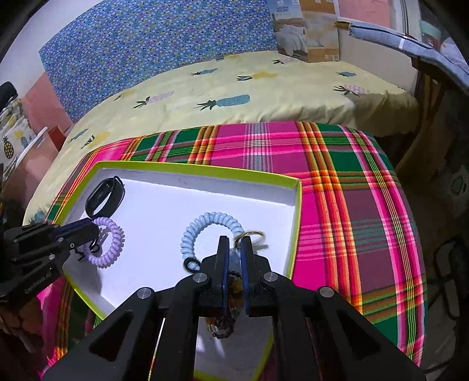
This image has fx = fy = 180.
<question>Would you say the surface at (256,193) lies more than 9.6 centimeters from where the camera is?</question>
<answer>yep</answer>
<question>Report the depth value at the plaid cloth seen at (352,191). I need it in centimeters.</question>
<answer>Depth: 15.0 centimeters.</answer>
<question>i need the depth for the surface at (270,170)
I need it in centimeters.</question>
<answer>I'd estimate 18.4 centimeters.</answer>
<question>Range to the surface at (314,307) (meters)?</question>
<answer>Roughly 0.061 meters.</answer>
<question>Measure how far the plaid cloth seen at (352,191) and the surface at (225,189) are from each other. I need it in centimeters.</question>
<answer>Just about 12.6 centimeters.</answer>
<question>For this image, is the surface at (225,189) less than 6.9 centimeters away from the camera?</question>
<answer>nope</answer>
